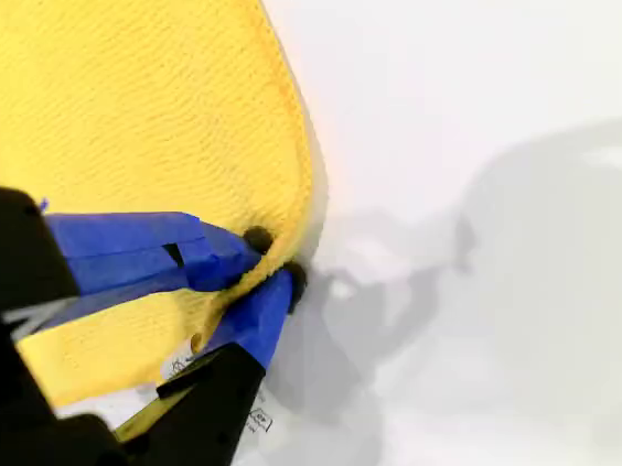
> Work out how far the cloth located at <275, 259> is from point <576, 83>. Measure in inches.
~3.2 in
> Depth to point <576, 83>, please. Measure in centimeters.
~11.0 cm
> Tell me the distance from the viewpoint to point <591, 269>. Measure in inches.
~4.5 in
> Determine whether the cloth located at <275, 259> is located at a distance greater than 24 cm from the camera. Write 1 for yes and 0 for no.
0
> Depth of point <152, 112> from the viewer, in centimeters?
~15.6 cm
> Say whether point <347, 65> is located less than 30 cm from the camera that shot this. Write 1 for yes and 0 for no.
1
